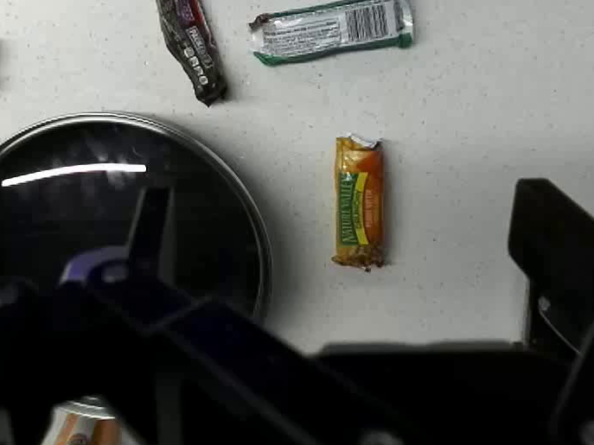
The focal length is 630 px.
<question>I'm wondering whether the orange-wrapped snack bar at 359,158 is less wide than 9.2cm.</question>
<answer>yes</answer>
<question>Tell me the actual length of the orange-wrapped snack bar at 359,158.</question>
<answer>~11.3cm</answer>
